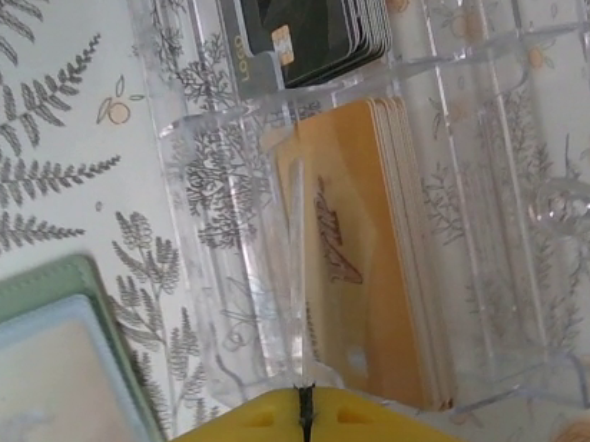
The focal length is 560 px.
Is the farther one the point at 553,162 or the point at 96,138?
the point at 553,162

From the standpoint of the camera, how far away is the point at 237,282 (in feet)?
0.690

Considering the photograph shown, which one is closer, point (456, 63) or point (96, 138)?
point (96, 138)

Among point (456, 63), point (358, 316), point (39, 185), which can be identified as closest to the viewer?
point (358, 316)

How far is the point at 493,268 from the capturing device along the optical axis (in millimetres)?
253

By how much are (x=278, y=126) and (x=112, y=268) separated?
7.7cm

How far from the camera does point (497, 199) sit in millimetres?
254

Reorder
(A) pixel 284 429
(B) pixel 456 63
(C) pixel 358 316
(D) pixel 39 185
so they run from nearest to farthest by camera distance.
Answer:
(A) pixel 284 429
(C) pixel 358 316
(D) pixel 39 185
(B) pixel 456 63

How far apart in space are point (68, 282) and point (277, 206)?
0.079 metres

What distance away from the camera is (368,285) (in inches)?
6.22

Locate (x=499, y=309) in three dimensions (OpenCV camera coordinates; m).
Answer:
(0.092, 0.040, 0.253)

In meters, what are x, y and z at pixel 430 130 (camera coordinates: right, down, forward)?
(0.059, -0.039, 0.241)

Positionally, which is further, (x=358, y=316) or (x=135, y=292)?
(x=135, y=292)

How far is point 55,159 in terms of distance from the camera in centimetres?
18.9

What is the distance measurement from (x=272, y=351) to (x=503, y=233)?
119 millimetres

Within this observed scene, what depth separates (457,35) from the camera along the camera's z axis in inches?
9.73

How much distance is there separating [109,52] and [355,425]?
164 mm

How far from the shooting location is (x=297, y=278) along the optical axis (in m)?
0.185

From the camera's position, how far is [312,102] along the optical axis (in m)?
0.163

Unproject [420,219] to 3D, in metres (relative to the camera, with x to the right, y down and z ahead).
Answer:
(0.033, 0.000, 0.149)

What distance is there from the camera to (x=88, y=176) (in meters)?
0.193

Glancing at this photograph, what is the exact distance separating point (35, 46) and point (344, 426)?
0.169 meters

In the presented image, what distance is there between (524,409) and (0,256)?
0.229 metres
